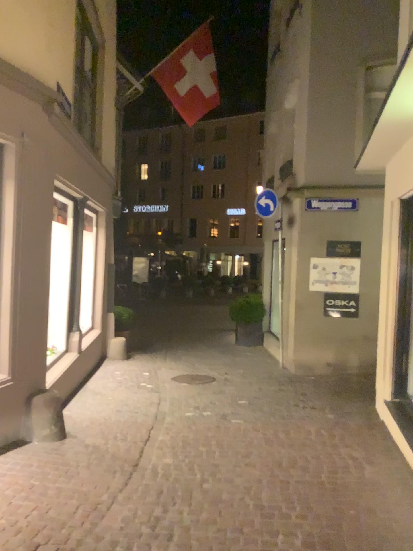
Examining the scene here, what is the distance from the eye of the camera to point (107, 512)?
306 centimetres

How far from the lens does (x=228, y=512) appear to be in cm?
307

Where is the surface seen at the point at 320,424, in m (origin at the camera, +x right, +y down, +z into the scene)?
(1.25, 1.67, 4.96)

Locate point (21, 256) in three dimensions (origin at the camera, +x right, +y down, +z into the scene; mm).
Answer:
(-1671, -121, 4152)

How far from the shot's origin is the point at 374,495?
11.0 feet

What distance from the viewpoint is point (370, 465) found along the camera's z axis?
12.8ft

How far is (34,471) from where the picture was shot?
357 centimetres

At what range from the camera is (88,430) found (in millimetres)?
4570

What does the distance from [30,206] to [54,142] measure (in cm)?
90

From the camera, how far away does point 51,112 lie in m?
4.63

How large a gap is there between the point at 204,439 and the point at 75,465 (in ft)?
4.21

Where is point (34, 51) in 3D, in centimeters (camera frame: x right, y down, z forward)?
(-158, -201, 422)

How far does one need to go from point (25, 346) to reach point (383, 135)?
3.82 metres

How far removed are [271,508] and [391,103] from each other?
3002 mm

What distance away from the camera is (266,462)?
3.90 m

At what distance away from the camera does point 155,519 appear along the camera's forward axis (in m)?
2.99
